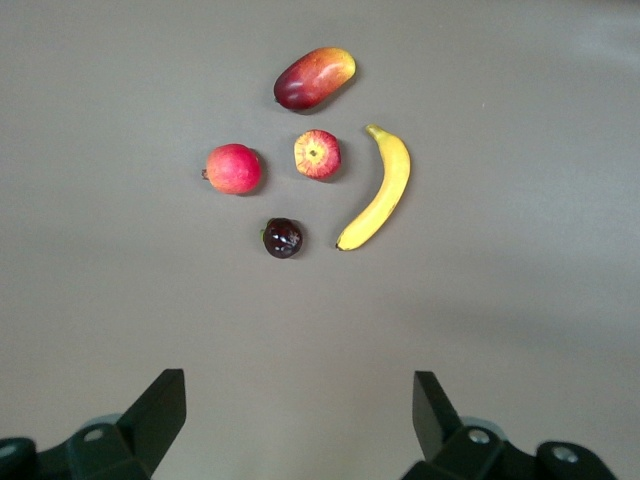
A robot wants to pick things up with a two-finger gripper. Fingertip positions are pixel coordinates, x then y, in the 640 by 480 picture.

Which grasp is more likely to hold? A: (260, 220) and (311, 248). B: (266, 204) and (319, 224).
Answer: A

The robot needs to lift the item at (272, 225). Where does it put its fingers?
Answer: [[274, 211], [295, 261]]

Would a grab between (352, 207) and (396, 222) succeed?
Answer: Yes

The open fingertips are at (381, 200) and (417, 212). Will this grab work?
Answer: No

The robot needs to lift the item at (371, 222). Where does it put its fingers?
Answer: [[369, 191], [406, 200]]

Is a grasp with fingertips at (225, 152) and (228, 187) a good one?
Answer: No

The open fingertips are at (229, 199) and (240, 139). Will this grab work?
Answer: Yes

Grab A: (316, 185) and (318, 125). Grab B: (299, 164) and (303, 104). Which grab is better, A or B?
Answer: A

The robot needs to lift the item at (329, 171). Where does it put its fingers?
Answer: [[300, 180], [338, 131]]

